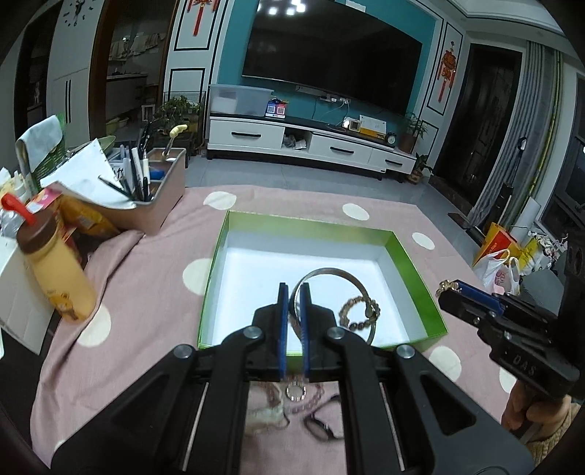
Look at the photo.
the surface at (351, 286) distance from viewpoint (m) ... 0.342
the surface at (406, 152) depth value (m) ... 2.158
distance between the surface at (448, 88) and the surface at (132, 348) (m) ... 3.203
